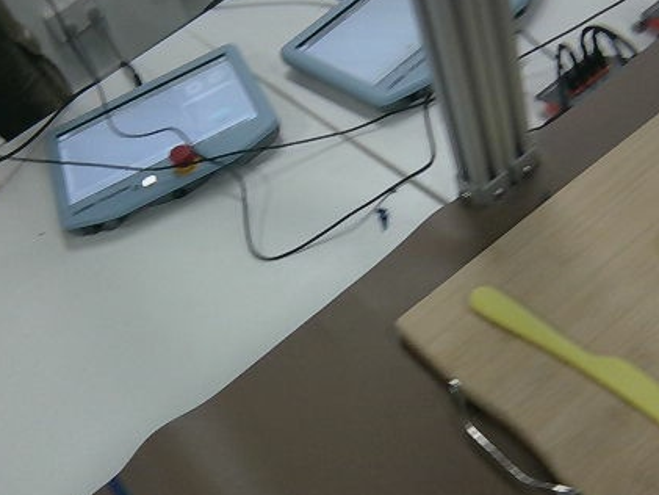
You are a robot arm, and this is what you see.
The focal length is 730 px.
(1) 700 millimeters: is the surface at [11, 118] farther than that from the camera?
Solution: Yes
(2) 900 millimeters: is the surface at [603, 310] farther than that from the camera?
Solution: No
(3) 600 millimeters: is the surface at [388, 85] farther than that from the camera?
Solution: Yes
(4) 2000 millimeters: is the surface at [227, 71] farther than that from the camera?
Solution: No
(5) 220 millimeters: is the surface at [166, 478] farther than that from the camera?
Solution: Yes
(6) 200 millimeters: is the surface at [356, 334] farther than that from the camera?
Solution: Yes
